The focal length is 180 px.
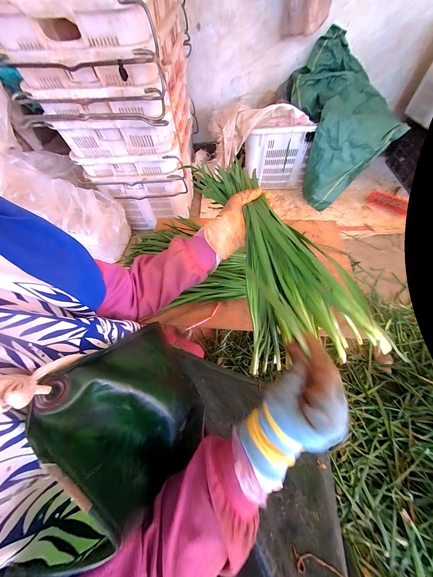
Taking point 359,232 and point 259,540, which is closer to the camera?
point 259,540

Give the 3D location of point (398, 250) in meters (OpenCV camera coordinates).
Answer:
(0.897, -0.188, 0.905)

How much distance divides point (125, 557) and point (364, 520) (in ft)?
2.14

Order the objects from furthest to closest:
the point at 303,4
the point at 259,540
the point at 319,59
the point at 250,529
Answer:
the point at 319,59, the point at 303,4, the point at 259,540, the point at 250,529

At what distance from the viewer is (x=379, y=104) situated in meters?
0.89

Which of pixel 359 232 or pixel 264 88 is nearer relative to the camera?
pixel 359 232

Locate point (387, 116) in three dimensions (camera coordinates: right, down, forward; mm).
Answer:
(796, -800, 854)

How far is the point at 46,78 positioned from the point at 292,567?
1.15 meters

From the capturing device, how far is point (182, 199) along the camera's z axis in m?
0.90

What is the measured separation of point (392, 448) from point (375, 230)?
0.95 metres

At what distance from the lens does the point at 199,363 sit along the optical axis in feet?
1.28

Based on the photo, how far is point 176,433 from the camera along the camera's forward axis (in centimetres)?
23.0

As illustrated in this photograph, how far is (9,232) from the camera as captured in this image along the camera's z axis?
16.2 centimetres

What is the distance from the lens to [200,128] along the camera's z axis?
1.15 meters

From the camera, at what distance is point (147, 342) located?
26.5 centimetres

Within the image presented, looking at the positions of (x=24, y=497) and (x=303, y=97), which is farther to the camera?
(x=303, y=97)

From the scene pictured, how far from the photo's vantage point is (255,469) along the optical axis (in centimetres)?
18.6

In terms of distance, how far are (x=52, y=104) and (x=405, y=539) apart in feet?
5.01

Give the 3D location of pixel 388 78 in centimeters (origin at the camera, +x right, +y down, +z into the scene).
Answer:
(93.0, -113.8, 99.2)

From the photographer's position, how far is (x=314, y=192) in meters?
1.04

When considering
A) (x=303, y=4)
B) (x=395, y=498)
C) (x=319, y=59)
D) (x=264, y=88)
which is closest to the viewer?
(x=395, y=498)

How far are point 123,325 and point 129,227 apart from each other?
99.7cm

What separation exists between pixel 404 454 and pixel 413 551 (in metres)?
0.19
